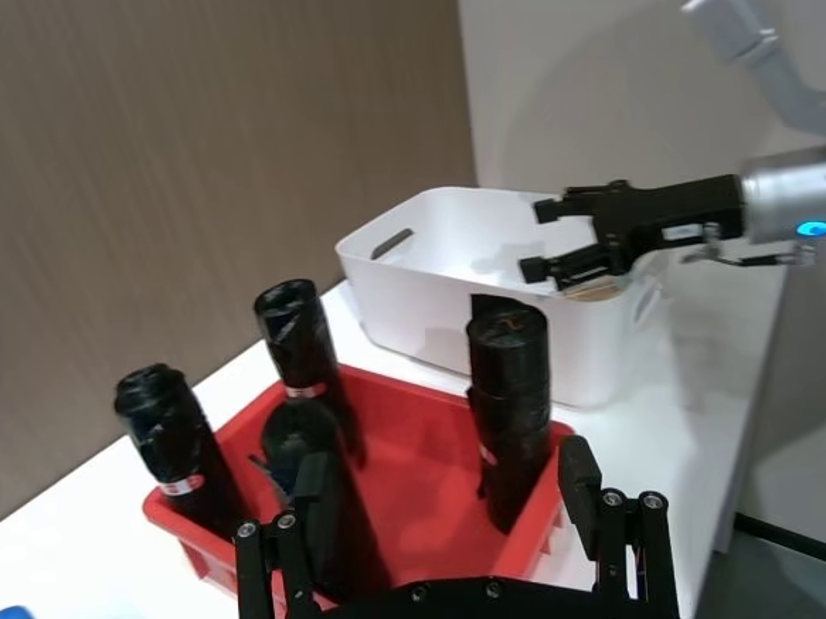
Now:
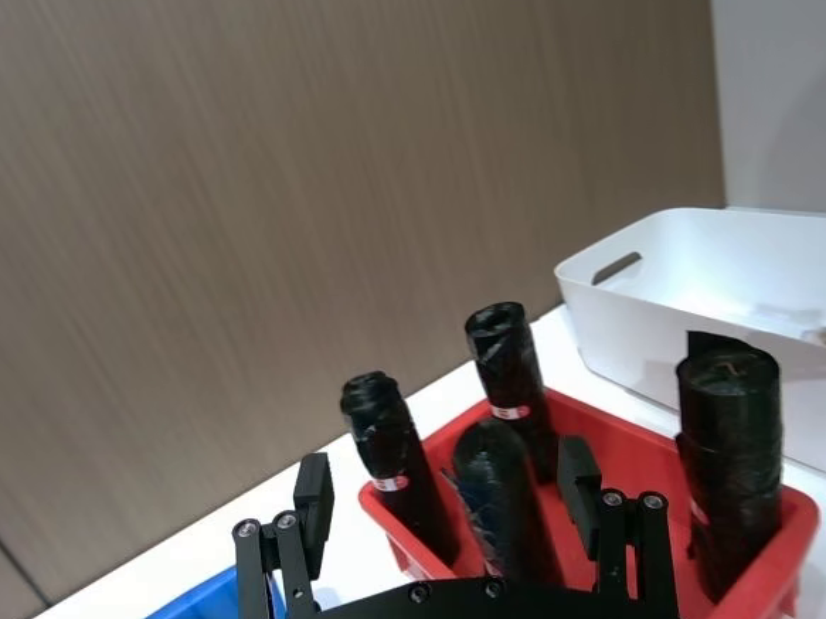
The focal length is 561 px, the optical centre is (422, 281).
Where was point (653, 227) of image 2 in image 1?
[422, 204]
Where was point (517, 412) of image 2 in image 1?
[314, 391]
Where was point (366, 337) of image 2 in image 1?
[131, 332]
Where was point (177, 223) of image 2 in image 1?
out of view
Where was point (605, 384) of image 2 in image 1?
[390, 355]
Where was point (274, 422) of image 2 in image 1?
[15, 444]
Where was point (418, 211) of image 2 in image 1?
[186, 189]
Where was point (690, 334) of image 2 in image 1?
[474, 297]
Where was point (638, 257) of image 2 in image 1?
[410, 233]
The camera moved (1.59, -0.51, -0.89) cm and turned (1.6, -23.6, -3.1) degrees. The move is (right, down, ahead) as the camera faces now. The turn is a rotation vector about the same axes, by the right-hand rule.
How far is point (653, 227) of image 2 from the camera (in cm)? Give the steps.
In image 1: (422, 204)
Lens distortion: small
Corrected for the turn = (422, 204) rotated by (-1.6, 23.6, 3.1) degrees = (671, 221)
Parallax in x = 671 - 653 = 18 px
Pixels from centre = 671 - 422 = 249 px
Depth = (focal length * move right - pixels from centre * move ahead) / parallax = (561 * 1.59 - 249 * (-0.89)) / 18 = (891.99 - (-221.61)) / 18 = 1113.6 / 18 = 61.9 cm
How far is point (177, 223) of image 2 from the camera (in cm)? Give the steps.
In image 1: out of view, so can't triangulate
Depth by eye: about 48.9 cm
